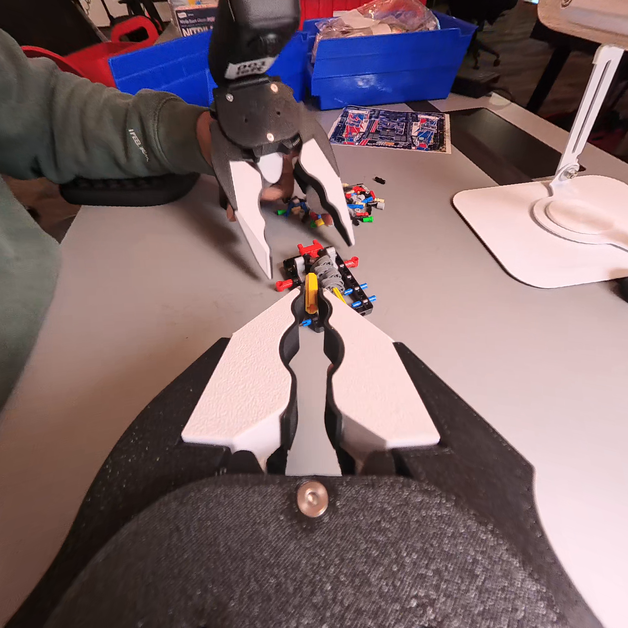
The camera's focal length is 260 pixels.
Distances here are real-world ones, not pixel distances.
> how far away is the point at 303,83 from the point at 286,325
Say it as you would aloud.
Six hundred forty-three millimetres.
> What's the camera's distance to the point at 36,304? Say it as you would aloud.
Two hundred forty-four millimetres.
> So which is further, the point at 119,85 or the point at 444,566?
The point at 119,85.
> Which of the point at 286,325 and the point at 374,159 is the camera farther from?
The point at 374,159.
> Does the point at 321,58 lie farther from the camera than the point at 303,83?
No.
